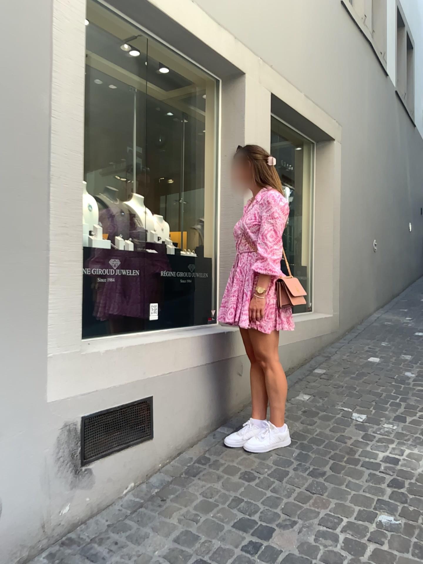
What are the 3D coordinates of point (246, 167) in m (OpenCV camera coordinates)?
(0.20, -0.65, 2.72)

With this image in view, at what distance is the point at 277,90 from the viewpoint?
3.53 metres

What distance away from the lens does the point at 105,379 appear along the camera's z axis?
2176mm

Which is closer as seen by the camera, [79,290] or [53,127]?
[53,127]

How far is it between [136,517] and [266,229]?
5.03 feet

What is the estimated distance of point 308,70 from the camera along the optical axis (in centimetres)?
415

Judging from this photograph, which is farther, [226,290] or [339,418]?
[339,418]

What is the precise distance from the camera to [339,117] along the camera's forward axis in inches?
189

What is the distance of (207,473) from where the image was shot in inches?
95.6

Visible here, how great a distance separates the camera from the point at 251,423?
109 inches

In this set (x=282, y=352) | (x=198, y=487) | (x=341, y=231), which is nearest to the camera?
(x=198, y=487)

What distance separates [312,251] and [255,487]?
2844 mm

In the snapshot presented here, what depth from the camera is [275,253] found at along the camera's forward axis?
8.34 feet

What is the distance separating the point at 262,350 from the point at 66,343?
3.71 ft

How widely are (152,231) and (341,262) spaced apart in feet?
7.90

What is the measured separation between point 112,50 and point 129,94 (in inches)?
37.0

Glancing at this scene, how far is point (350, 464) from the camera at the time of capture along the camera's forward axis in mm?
2473

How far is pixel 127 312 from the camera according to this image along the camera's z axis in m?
2.66

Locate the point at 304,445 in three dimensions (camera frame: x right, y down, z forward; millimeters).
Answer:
(520, 934, 2684)

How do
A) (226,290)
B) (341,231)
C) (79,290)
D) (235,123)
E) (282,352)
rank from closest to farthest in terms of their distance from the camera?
1. (79,290)
2. (226,290)
3. (235,123)
4. (282,352)
5. (341,231)

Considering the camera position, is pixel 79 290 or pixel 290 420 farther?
pixel 290 420

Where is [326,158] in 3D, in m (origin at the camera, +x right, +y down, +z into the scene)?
(1.13, -1.21, 4.70)

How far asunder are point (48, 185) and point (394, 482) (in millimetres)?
2104
